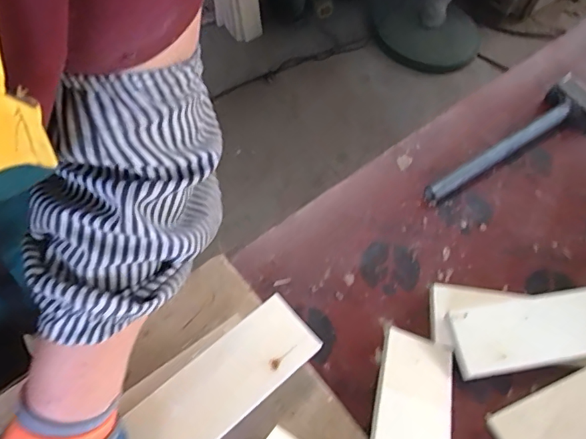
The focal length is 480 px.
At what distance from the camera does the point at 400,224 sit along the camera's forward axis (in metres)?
0.59

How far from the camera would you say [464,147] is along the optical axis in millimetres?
636

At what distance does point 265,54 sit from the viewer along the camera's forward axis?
176.3 cm

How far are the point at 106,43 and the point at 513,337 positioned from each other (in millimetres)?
478

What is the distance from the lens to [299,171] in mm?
1562

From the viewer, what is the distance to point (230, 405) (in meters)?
0.44

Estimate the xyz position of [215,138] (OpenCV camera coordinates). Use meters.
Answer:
(-0.051, -0.053, 0.317)

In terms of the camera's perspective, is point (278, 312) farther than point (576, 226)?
No

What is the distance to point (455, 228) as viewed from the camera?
0.58m

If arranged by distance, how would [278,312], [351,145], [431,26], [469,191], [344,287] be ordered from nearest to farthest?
1. [278,312]
2. [344,287]
3. [469,191]
4. [351,145]
5. [431,26]

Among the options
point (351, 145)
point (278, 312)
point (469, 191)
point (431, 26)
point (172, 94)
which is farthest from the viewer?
point (431, 26)

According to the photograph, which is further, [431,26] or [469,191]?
[431,26]

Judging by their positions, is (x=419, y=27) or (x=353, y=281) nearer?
(x=353, y=281)

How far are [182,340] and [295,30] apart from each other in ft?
4.93

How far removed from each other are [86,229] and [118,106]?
9.0cm

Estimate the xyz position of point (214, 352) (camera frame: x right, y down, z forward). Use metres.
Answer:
(-0.074, 0.125, 0.456)

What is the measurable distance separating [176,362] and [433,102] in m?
1.40

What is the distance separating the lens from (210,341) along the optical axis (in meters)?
0.47

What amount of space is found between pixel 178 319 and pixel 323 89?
4.345ft

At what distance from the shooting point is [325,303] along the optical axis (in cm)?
54.1

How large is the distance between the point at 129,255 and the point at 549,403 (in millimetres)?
436

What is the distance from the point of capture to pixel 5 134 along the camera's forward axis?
0.623ft

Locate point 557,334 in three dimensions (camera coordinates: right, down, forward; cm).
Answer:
(28.5, 12.4, 51.1)
